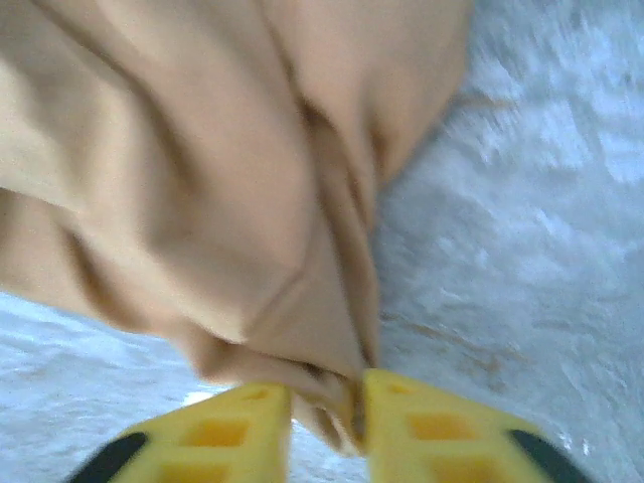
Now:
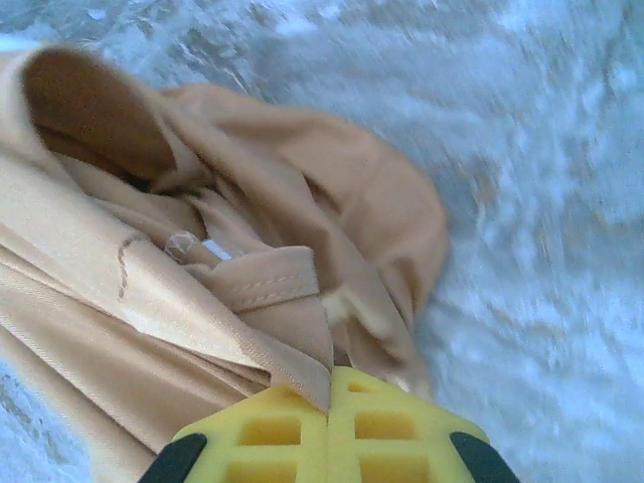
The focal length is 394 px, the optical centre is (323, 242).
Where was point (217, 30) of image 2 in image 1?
out of view
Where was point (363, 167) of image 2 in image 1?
out of view
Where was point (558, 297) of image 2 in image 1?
[510, 46]
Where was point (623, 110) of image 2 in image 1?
out of view
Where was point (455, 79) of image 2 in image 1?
out of view
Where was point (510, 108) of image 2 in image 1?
out of view
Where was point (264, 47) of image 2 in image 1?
out of view
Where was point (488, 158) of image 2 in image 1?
out of view
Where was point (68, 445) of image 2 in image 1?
out of view
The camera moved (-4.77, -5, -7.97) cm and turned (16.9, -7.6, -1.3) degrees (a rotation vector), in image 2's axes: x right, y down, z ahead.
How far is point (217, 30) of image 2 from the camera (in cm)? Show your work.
Same point in image 1: out of view, so can't triangulate
Depth ≈ 34.6 cm
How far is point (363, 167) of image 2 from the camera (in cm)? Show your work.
Same point in image 1: out of view, so can't triangulate
Depth ≈ 24.1 cm
